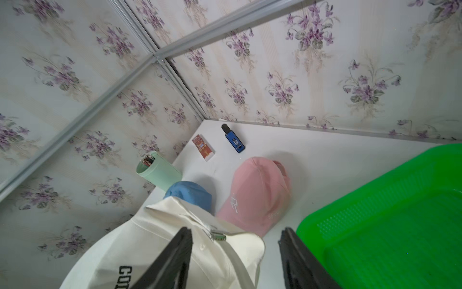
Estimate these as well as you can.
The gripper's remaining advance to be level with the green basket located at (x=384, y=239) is 0.153 m.
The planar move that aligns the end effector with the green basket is 0.306 m right and 0.222 m down.
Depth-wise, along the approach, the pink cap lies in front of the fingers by 0.248 m.
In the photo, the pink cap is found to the right of the gripper.
